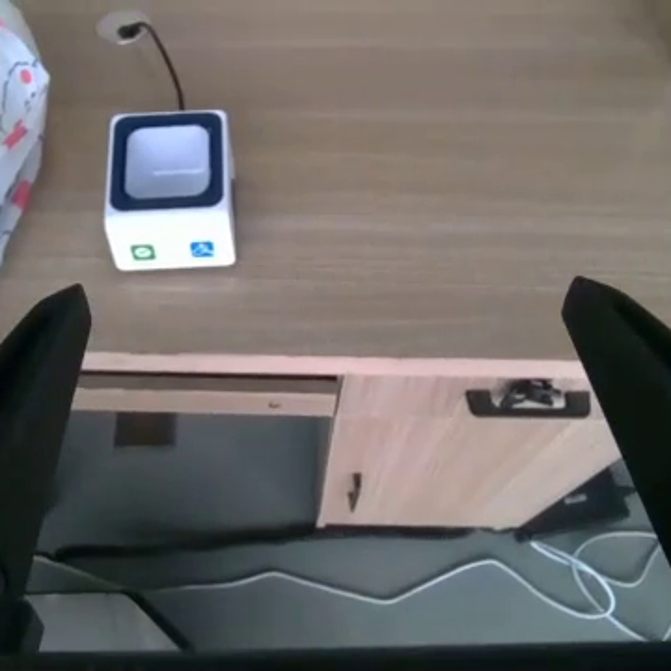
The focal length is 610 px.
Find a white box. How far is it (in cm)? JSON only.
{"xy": [168, 196], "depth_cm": 45.1}
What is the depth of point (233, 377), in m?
0.506
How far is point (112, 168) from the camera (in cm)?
46.2
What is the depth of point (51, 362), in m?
0.102
